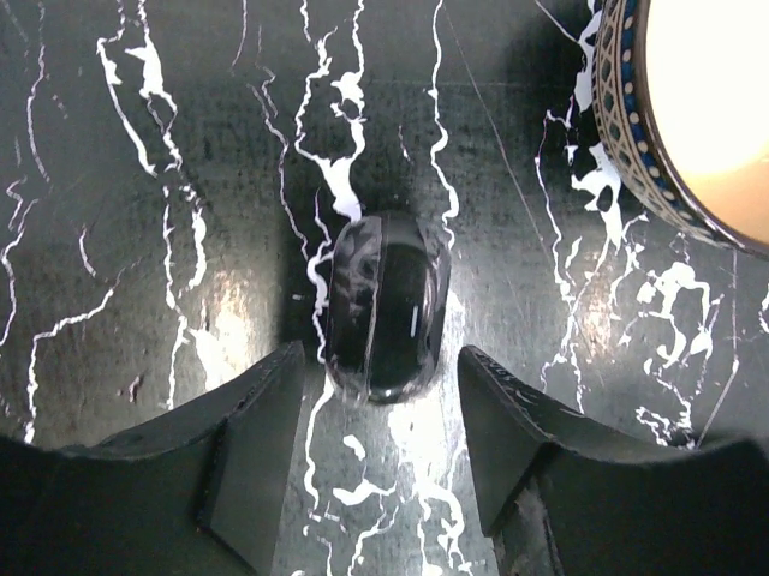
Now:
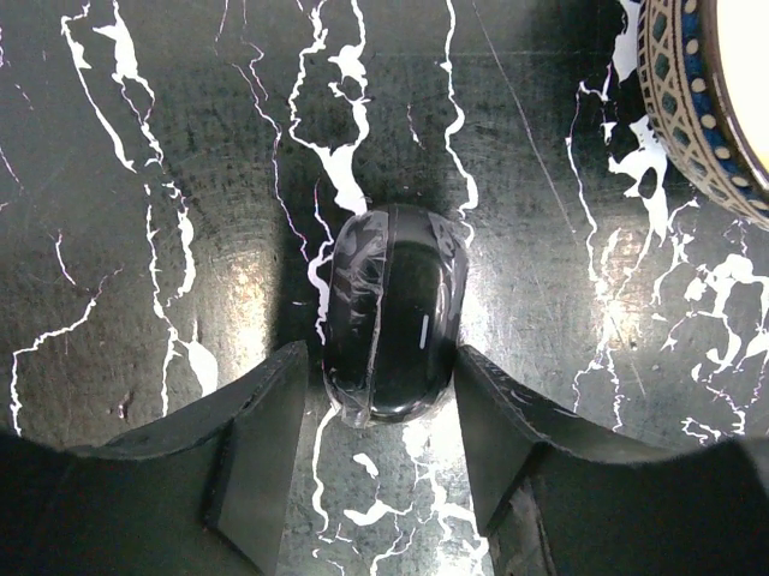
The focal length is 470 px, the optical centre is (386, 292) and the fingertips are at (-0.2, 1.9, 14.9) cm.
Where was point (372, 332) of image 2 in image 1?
[369, 322]
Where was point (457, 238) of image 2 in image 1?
[441, 240]
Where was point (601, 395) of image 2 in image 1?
[565, 385]
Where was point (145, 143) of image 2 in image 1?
[166, 151]
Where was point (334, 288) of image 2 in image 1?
[335, 284]
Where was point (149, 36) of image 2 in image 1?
[175, 58]
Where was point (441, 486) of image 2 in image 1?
[422, 467]
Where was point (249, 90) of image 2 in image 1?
[260, 108]
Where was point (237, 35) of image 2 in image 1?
[252, 60]
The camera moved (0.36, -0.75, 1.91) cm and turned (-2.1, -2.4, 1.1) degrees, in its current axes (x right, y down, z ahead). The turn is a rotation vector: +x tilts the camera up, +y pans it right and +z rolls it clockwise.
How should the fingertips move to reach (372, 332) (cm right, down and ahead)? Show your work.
Match in image 1: (369, 322)
Lens distortion: small
Corrected for the turn = (369, 322) rotated by (2.1, 2.4, -1.1) degrees = (389, 305)
Shift in y = 305 - 332 = -27 px
Pixels from centre = 305 - 292 = 13 px
Depth = (focal length · move down - pixels from centre · move ahead) / shift = (470 · (-0.75) - 13 · 1.91) / (-27) = (-352.5 - 24.83) / (-27) = -377.33 / (-27) = 14.0 cm
Right of the camera = (x - centre x) · depth / focal length = (372 - 386) · 14.0 / 470 = -0.4 cm
Down from the camera = (y - centre y) · depth / focal length = (332 - 292) · 14.0 / 470 = 1.2 cm
From the fingertips = (right, down, depth) - fingertips = (-0.4, 1.2, 14.0) - (-0.2, 1.9, 14.9) = (-0.2, -0.7, -0.9) cm
Is that point where the fingertips would close? maybe
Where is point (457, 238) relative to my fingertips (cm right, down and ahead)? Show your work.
Match in image 1: (441, 240)
Lens distortion: small
Corrected for the turn = (441, 240) rotated by (2.1, 2.4, -1.1) degrees = (460, 221)
Shift in y = 221 - 238 = -17 px
Pixels from centre = 221 - 292 = -71 px
Depth = (focal length · move down - pixels from centre · move ahead) / shift = (470 · (-0.75) - (-71) · 1.91) / (-17) = (-352.5 - (-135.61)) / (-17) = -216.89 / (-17) = 12.8 cm
Right of the camera = (x - centre x) · depth / focal length = (457 - 386) · 12.8 / 470 = 1.9 cm
Down from the camera = (y - centre y) · depth / focal length = (238 - 292) · 12.8 / 470 = -1.5 cm
From the fingertips = (right, down, depth) - fingertips = (1.9, -1.5, 12.8) - (-0.2, 1.9, 14.9) = (2.1, -3.4, -2.1) cm
Is that point where the fingertips would close? no
